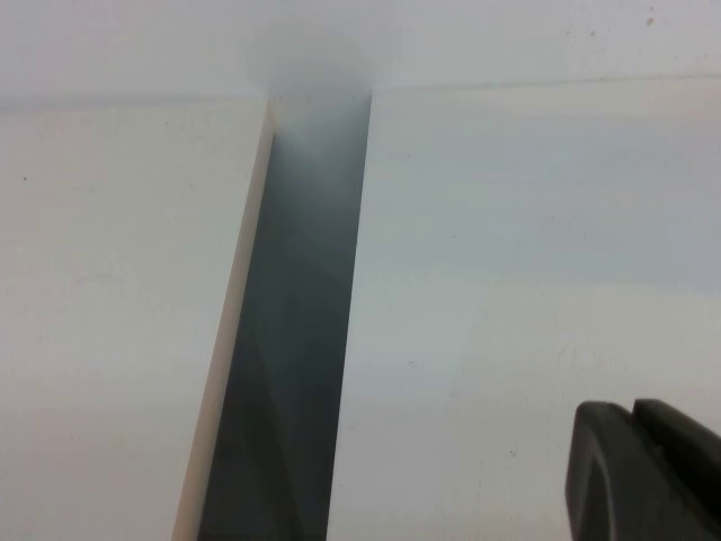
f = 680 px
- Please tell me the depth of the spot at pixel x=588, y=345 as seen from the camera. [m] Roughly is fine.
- 0.36 m
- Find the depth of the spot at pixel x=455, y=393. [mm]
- 342 mm
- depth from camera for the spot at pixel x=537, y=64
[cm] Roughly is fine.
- 58 cm
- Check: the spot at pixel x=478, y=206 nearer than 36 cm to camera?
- no
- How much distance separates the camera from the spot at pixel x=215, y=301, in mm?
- 410 mm
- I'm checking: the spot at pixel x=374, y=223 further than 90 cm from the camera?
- no
